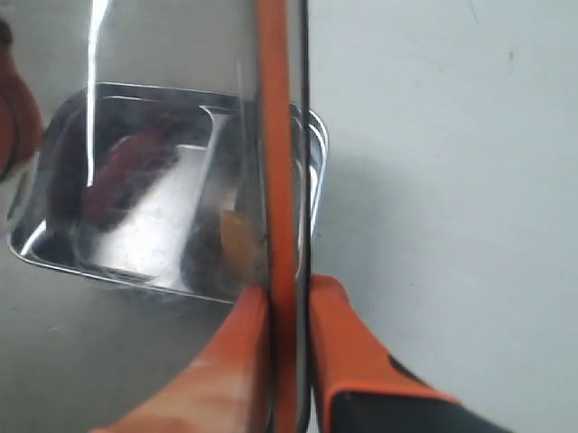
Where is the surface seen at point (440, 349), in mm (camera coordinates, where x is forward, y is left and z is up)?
(311, -106, -106)

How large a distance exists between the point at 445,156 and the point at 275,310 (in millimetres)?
303

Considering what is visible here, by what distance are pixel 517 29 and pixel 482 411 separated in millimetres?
329

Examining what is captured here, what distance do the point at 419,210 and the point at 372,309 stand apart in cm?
8.8

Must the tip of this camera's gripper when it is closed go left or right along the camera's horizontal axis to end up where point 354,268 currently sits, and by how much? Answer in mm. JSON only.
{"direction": "right", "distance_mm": 50}

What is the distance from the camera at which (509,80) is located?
39.2cm

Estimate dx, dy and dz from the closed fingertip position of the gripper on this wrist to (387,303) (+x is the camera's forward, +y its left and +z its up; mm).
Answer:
(208, -72, -45)

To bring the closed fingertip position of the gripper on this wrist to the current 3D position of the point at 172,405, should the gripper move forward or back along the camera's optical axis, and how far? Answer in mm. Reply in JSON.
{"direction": "back", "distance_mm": 53}

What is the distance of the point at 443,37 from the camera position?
42.0cm

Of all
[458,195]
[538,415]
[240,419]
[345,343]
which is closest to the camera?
[240,419]

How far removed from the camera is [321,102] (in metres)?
0.407

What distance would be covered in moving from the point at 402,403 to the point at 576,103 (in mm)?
396

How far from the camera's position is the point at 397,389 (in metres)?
0.070

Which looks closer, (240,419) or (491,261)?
(240,419)

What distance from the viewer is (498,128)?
37.4cm

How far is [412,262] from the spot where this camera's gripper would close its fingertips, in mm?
237

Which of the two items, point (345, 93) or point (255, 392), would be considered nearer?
point (255, 392)

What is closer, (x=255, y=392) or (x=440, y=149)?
(x=255, y=392)

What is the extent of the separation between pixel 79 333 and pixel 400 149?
29.7 cm

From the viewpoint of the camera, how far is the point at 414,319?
12.62 inches

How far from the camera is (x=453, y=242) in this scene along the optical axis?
340mm

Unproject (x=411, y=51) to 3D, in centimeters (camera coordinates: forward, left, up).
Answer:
(41.8, -11.6, 13.6)

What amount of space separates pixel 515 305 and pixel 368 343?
0.276 m

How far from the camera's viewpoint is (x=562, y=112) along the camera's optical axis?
1.222 ft

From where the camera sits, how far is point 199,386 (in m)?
0.072

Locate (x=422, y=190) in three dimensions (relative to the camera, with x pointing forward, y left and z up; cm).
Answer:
(36.0, -10.9, 0.5)

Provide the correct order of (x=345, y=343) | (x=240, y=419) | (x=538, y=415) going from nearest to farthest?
(x=240, y=419)
(x=345, y=343)
(x=538, y=415)
